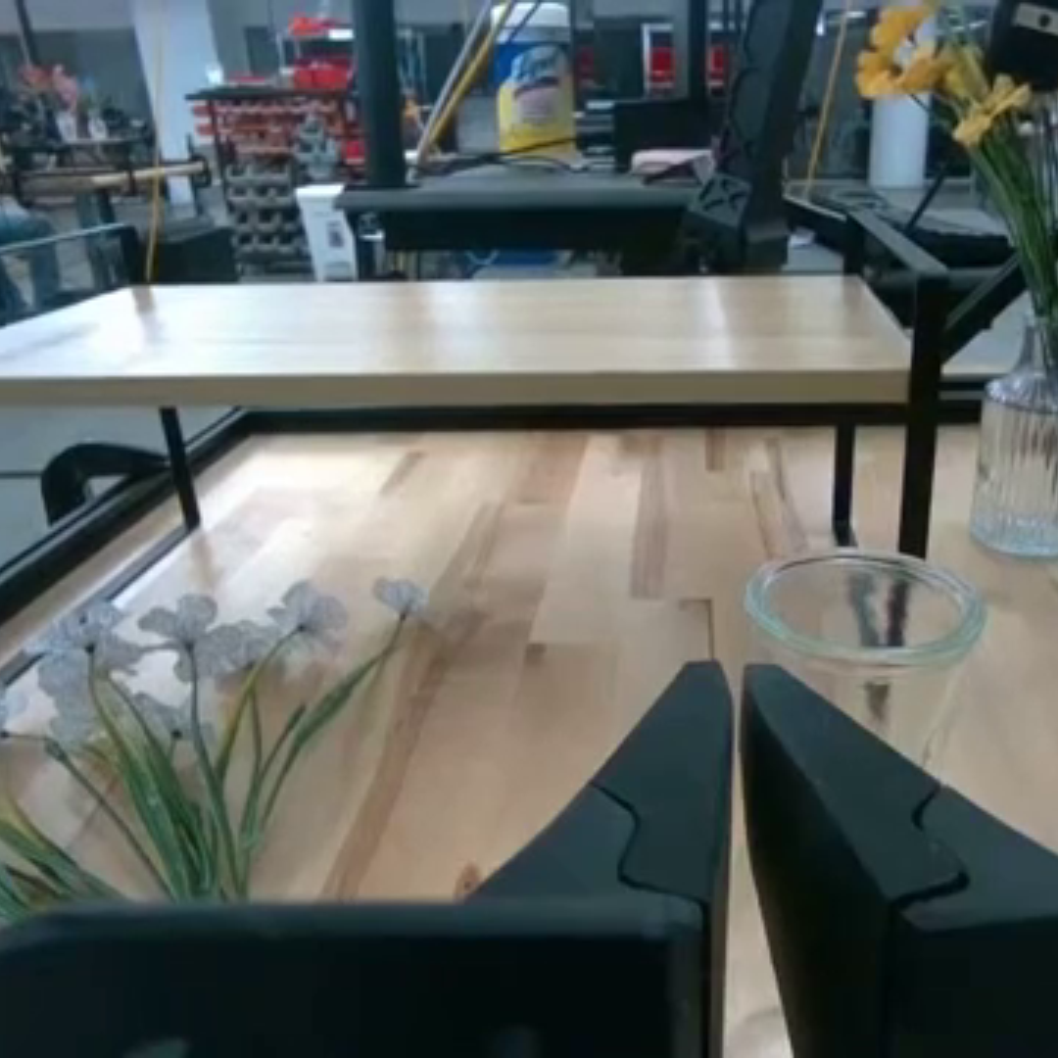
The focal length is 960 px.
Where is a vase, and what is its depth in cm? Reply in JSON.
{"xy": [1041, 401], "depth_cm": 51.8}
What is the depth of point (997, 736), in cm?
39.5
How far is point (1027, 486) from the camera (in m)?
0.526
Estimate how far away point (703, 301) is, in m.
0.596
